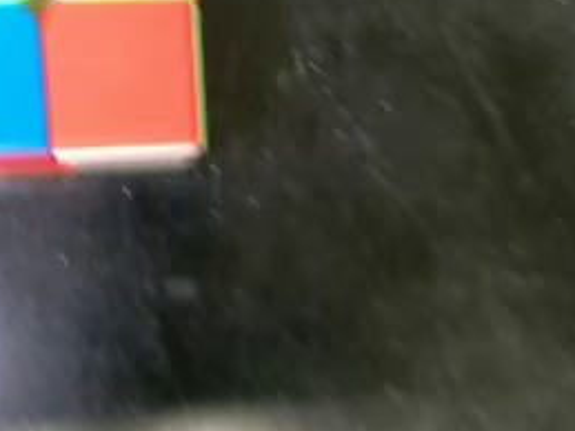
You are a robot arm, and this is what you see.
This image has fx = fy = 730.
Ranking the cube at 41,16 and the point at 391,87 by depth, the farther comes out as the point at 391,87.
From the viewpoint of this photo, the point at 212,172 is 0.174m away.
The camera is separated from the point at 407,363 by 0.181m.
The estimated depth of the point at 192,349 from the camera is 0.171m.
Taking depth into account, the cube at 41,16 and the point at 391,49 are 0.092m apart.
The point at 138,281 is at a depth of 0.170m.
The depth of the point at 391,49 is 0.183m.
